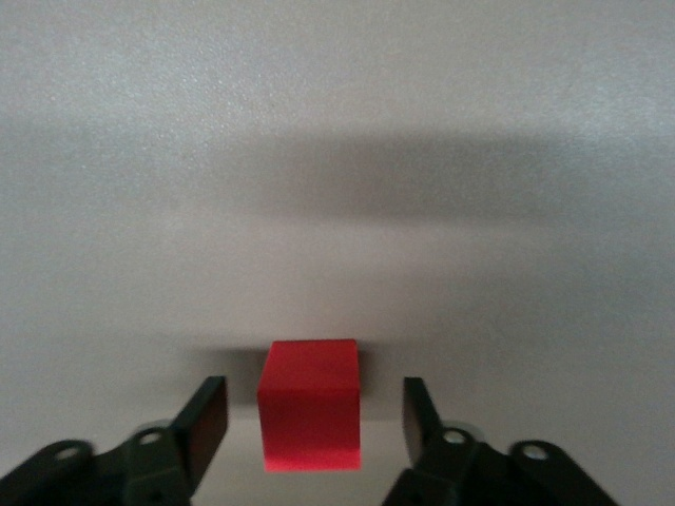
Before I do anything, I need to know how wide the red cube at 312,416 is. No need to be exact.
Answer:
3 centimetres
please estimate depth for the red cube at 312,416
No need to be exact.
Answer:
14 centimetres
